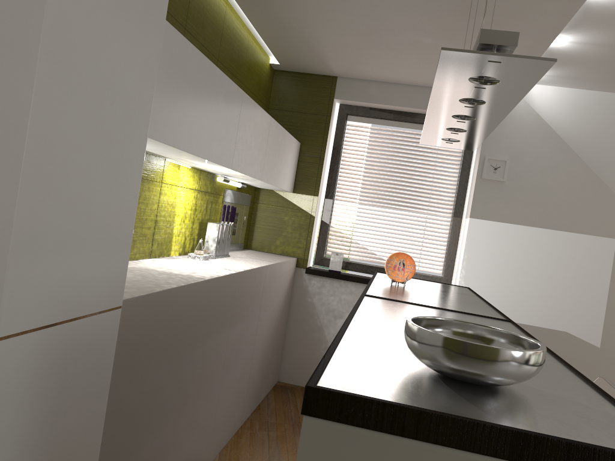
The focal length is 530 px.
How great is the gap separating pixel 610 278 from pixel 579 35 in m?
1.91

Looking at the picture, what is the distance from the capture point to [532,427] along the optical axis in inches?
36.9

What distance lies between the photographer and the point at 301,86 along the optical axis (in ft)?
15.1

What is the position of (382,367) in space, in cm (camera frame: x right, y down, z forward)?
(17, 31, 118)

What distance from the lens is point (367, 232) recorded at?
15.4 ft

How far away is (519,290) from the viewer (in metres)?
4.18

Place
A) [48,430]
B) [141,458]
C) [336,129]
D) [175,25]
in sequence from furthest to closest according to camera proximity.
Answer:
[336,129]
[175,25]
[141,458]
[48,430]

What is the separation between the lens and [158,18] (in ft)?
5.30

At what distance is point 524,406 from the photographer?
1.06 m

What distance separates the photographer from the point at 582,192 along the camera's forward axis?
13.5 ft

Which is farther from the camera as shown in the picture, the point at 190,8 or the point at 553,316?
the point at 553,316

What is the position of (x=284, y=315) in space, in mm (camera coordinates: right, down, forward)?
(-192, 705, 4420)

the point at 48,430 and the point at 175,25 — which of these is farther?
the point at 175,25

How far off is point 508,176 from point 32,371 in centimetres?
376

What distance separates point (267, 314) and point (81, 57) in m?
2.71

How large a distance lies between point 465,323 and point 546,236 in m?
3.15

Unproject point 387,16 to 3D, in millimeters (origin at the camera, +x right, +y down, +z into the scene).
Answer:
(466, -1245, 3096)

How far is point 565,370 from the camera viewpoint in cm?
147

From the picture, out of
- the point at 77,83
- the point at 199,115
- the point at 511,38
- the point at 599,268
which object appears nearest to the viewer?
the point at 77,83

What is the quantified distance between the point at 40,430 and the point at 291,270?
3.10 metres

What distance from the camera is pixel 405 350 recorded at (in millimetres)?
1401

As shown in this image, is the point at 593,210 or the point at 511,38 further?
the point at 593,210

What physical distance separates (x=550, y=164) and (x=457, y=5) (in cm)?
186
